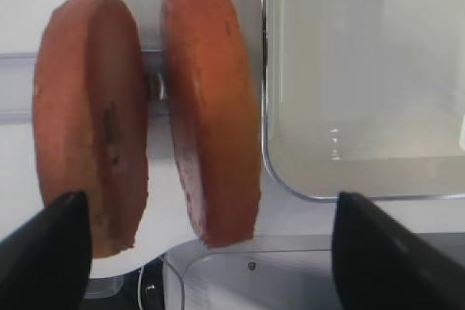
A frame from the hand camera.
Operator: Report the distance the white tray located at (271, 87) lies ahead of the fingertips along the gripper's heading.
A: 66.3cm
B: 19.1cm
C: 10.3cm
D: 35.6cm
Robot: C
Operator: Left or right of the gripper: the white tray located at (271, 87)?
A: left
B: right
Robot: B
